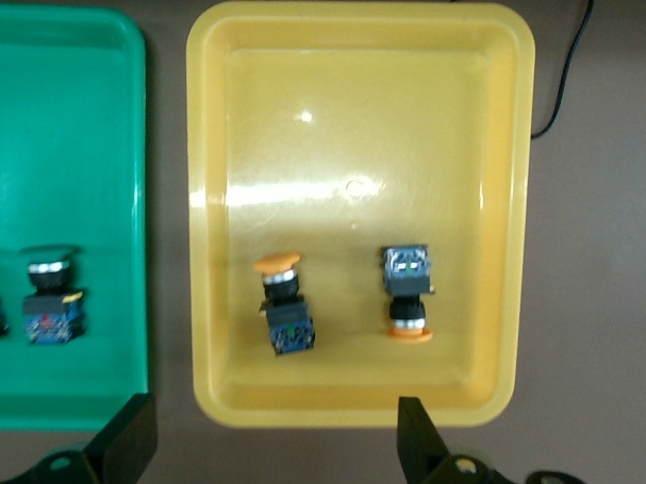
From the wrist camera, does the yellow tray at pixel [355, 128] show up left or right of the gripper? right
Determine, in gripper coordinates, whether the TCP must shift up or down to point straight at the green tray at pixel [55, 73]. up
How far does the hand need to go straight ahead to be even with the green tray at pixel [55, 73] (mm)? around 194 mm
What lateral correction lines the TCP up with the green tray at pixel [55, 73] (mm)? left: 194 mm
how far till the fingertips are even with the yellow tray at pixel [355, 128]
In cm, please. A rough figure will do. around 19 cm
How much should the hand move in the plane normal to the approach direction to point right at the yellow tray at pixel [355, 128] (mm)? right: 52 mm, up: 145 mm
